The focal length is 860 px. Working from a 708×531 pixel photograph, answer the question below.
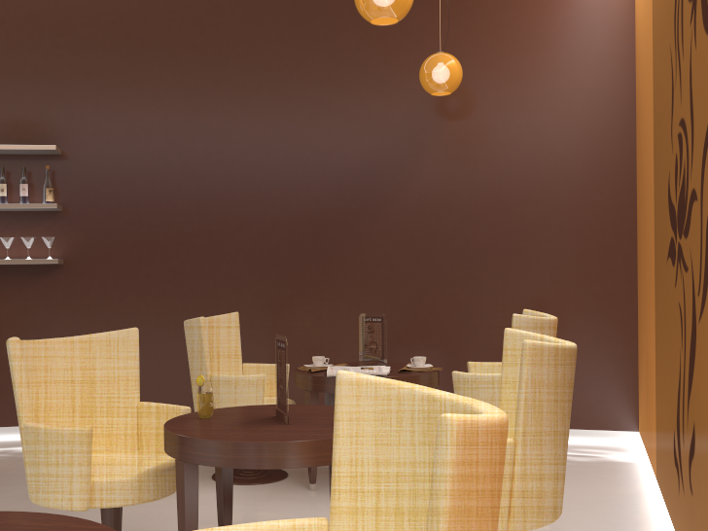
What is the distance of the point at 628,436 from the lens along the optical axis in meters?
6.37

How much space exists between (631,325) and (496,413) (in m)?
5.08

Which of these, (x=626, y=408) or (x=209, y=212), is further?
(x=209, y=212)

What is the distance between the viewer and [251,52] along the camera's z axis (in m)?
6.81

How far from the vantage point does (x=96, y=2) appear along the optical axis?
6.79m

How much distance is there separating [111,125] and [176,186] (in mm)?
702

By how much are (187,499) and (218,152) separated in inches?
164

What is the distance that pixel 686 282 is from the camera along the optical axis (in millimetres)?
3365

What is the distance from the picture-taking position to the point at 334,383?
4.83 metres

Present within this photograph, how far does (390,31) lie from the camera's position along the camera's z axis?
21.9 ft

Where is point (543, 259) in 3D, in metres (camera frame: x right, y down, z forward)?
(1.39, -0.04, 6.44)

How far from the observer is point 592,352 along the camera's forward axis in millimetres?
6347

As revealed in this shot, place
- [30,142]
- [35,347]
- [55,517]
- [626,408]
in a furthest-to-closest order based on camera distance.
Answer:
[30,142]
[626,408]
[35,347]
[55,517]

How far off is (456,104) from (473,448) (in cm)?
545

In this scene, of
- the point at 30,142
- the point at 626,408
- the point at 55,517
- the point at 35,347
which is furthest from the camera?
the point at 30,142

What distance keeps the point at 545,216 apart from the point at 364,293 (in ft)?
4.81

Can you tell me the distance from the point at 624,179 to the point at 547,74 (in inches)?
37.6

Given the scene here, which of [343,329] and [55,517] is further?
[343,329]

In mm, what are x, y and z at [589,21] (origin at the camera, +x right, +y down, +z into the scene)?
(1698, -1757, 6380)

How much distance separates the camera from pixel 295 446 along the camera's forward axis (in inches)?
115

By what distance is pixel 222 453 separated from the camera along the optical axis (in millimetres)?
2942

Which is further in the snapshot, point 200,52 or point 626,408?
point 200,52

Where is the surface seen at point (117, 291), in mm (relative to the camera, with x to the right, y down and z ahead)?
(-1881, 204, 6763)
